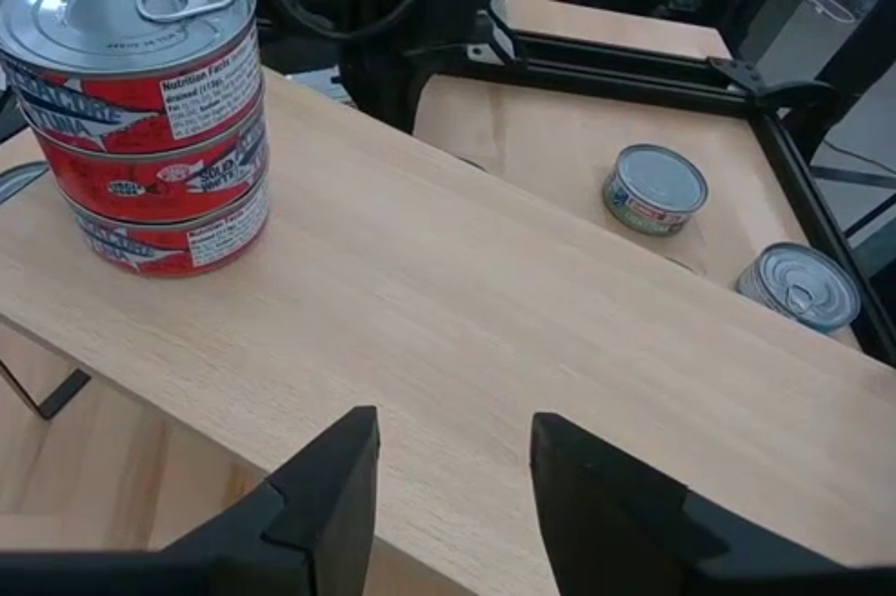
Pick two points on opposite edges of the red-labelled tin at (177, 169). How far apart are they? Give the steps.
Real size ≈ 7.6 cm
Edge pixels: (58, 183), (268, 160)
Size in pixels = √((268 - 58)² + (183 - 160)²) = 211 px
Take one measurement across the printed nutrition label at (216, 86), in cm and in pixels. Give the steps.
Real size ≈ 1.8 cm
Edge pixels: (205, 68), (233, 115)
Size in pixels = √((233 - 205)² + (115 - 68)²) = 55 px
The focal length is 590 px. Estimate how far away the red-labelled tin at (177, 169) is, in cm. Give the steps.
Distance from the camera = focal length · real size / size in pixels = 590 · 7.6 / 211 = 21.3 cm
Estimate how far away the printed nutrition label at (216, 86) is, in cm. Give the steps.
Distance from the camera = focal length · real size / size in pixels = 590 · 1.8 / 55 = 19.3 cm
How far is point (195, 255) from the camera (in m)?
0.24
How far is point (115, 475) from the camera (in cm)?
34.0
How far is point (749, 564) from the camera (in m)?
0.06
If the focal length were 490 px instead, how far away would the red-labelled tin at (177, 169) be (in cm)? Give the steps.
Distance from the camera = focal length · real size / size in pixels = 490 · 7.6 / 211 = 17.6 cm
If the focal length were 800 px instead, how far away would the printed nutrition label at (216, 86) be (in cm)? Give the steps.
Distance from the camera = focal length · real size / size in pixels = 800 · 1.8 / 55 = 26.2 cm
